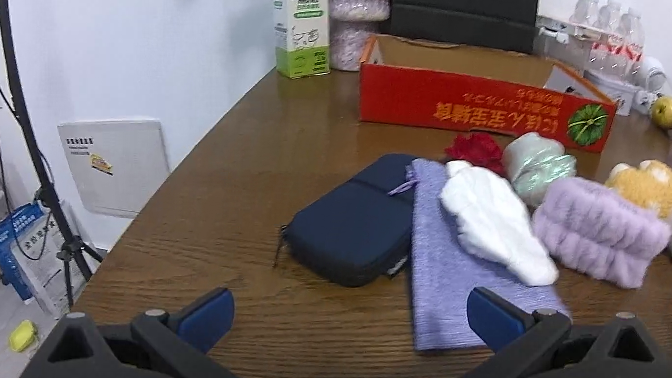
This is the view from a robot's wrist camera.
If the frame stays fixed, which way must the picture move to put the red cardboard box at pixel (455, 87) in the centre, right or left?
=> Left.
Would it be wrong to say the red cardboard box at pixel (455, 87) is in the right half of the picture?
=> No.
